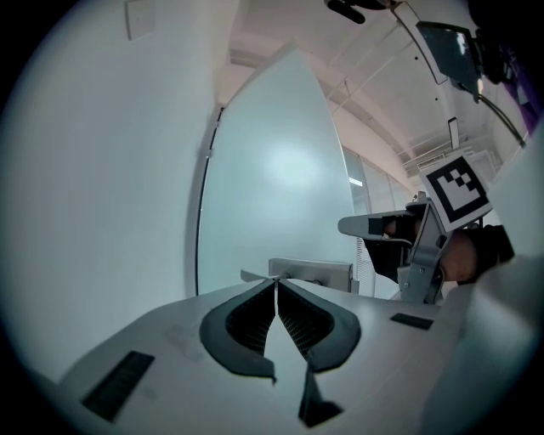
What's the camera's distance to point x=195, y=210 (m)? around 0.804 m
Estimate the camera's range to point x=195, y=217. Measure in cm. around 79.9 cm
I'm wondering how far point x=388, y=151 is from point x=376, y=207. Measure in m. around 1.957 m
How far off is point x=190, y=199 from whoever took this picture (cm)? around 78.5 cm
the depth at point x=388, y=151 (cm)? around 228.5 cm
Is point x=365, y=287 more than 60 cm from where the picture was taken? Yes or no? yes
